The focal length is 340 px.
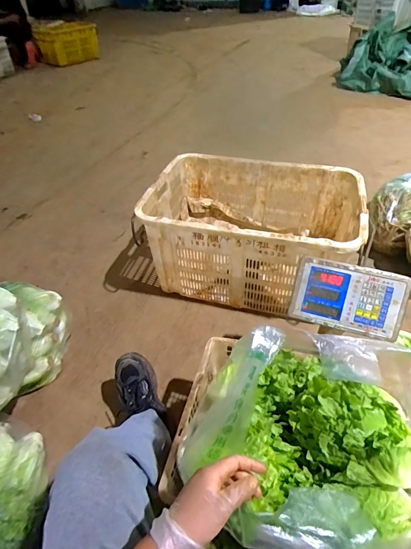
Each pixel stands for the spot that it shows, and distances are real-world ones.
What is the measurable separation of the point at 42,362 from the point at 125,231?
0.823 metres

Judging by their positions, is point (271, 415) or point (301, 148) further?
point (301, 148)

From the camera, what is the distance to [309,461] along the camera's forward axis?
1.895 ft

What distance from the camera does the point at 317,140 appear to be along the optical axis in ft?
7.478

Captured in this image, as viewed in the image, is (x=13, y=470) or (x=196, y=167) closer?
(x=13, y=470)

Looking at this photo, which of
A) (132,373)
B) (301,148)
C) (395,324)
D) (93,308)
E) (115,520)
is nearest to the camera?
(115,520)

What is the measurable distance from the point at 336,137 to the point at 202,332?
1.852m

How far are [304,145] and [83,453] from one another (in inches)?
88.88

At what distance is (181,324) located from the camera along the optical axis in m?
1.177

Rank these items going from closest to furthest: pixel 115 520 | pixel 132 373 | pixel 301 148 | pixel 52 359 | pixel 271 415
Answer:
1. pixel 115 520
2. pixel 271 415
3. pixel 132 373
4. pixel 52 359
5. pixel 301 148

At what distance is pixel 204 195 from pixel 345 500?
1.168m

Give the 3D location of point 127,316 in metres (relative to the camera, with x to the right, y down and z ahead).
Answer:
(-0.277, 0.150, 1.205)

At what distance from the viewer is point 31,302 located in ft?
3.016

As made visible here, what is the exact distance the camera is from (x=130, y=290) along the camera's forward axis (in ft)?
4.313

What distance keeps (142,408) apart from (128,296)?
547mm

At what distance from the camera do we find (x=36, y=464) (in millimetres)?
737

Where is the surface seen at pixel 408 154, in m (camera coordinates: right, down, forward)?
(1.244, -0.734, 2.075)

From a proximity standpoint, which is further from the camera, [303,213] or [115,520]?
[303,213]

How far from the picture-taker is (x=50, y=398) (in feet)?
3.235

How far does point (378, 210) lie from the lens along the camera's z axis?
1322 mm

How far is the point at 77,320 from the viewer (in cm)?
115.1

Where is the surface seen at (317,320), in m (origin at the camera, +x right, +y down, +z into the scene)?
(0.265, 0.108, 0.798)

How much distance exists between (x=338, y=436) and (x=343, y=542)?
15.0cm
